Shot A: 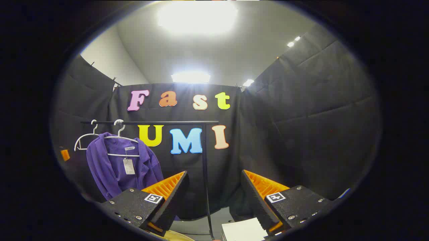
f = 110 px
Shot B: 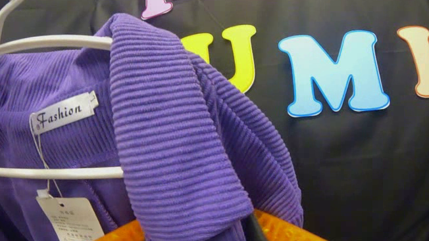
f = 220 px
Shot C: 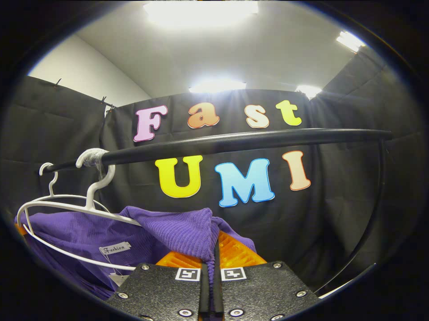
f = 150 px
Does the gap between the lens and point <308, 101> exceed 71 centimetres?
yes

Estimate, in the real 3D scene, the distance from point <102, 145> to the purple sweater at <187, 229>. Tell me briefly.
~128.1 centimetres

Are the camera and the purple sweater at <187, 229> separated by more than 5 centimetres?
yes

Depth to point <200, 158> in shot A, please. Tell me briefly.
Around 110.9 centimetres.

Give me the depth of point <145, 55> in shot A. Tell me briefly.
Estimated at 168.4 centimetres.

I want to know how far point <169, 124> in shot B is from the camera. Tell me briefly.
Point <169, 124> in shot B sits about 9.3 centimetres away.

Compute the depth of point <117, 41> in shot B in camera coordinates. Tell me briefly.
Maybe 9.4 centimetres.

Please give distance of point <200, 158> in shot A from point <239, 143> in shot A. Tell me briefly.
Somewhere around 48.8 centimetres.

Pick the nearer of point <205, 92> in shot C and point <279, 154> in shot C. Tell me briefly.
The closer one is point <279, 154> in shot C.

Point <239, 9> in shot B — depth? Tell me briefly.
I'd say 74.1 centimetres.

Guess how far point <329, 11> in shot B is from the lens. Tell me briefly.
About 60.3 centimetres.

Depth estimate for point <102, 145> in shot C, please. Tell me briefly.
95.1 centimetres.

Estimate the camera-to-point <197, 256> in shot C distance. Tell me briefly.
Roughly 8.2 centimetres from the viewpoint.

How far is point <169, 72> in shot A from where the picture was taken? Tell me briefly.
Depth: 259.6 centimetres.

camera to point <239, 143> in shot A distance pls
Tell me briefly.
About 119.6 centimetres.

